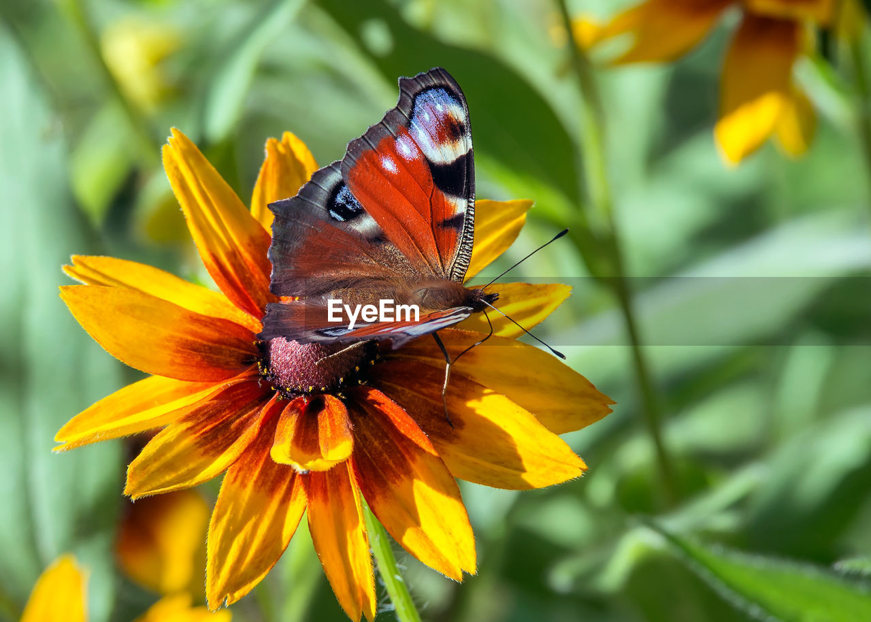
camera range gap the spot at pixel (15, 192) over the flower disc florets located at (313, 365)	5.8 cm
nearer of the spot at pixel (80, 370) and the spot at pixel (233, 371)	the spot at pixel (233, 371)
estimated depth of the spot at pixel (258, 455)	19.7 cm
distance camera to the orange petal located at (518, 377)	20.4 cm
the butterfly located at (382, 227) depth from viewpoint	20.4 cm
the flower disc florets located at (313, 365) to the orange petal located at (518, 377) dist	3.1 cm
distance between the spot at pixel (233, 371) and the butterfly located at (382, 227)	3.2 cm
dist the spot at pixel (258, 455) to the spot at pixel (80, 370)	7.9 cm
